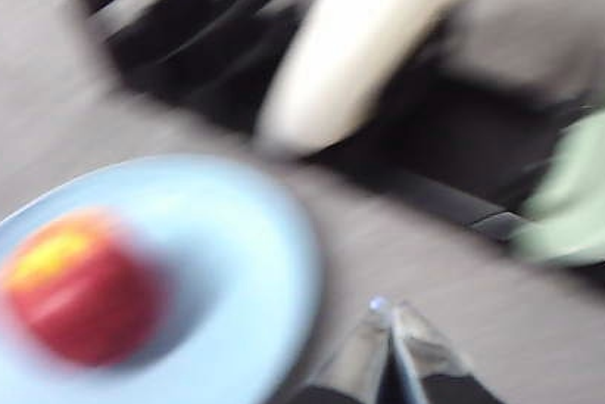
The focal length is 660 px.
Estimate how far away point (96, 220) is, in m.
0.32
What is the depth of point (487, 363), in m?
0.33
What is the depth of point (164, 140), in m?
0.45
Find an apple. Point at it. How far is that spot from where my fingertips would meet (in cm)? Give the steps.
Where the fingertips would meet: pixel (396, 355), depth: about 12.3 cm
Apple: pixel (77, 286), depth: about 29.2 cm
Forward = object depth - fingertip depth = 29.2 - 12.3 = 16.9 cm
Right of the fingertips: about -13.8 cm
Down from the fingertips: about 1.0 cm
Total distance = sqrt(forward^2 + right^2 + down^2) = sqrt(16.9^2 + (-13.8)^2 + 1.0^2) = 21.8 cm
